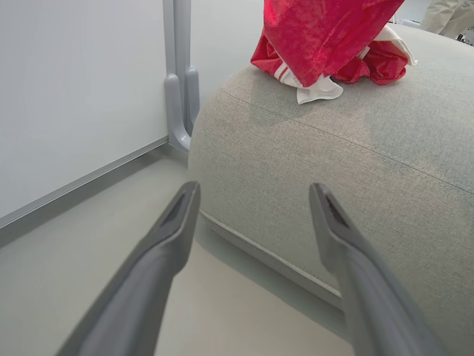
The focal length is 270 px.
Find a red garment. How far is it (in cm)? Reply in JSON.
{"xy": [329, 23], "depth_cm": 28.6}
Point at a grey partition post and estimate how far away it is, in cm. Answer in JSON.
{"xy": [176, 96], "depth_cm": 66.8}
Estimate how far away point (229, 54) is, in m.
0.799
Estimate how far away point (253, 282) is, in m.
0.518
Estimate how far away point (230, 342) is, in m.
0.432
